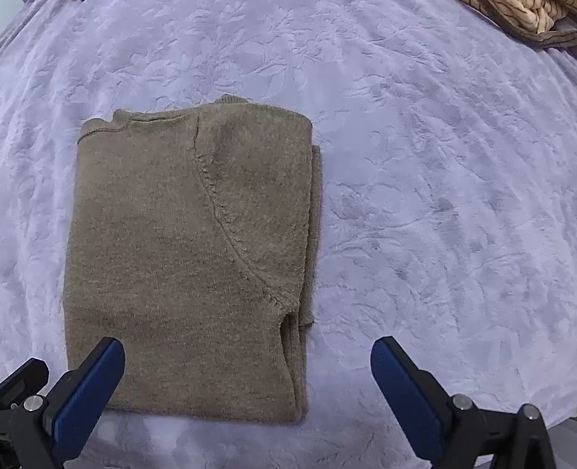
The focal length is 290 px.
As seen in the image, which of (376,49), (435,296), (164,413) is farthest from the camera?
(376,49)

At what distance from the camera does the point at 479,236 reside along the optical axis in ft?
0.77

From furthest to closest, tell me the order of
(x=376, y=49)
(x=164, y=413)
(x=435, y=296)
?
1. (x=376, y=49)
2. (x=435, y=296)
3. (x=164, y=413)

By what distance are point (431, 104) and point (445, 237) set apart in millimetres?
147

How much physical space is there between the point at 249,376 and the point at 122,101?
331 millimetres

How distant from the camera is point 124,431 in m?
0.20

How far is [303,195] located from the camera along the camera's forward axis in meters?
0.22

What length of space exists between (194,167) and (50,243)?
195 millimetres

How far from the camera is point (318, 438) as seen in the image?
0.20 metres

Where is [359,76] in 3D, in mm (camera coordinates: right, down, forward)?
(82, -172, 281)

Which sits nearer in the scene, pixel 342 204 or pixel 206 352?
pixel 206 352

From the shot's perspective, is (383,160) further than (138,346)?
Yes

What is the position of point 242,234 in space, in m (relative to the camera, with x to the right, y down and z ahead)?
(-0.033, 0.000, 0.212)

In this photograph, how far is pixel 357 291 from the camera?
0.23 metres

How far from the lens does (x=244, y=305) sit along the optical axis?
0.654ft

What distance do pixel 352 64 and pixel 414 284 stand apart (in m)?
0.24

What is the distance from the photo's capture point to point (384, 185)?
250mm

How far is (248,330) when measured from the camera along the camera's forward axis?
0.643ft

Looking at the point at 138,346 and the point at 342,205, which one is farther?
the point at 342,205

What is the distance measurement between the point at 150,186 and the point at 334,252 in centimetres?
16.1

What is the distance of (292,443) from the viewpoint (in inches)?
7.64

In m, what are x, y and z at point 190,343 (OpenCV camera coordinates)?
(-0.070, 0.079, 0.193)

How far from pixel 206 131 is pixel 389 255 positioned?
18.5 centimetres
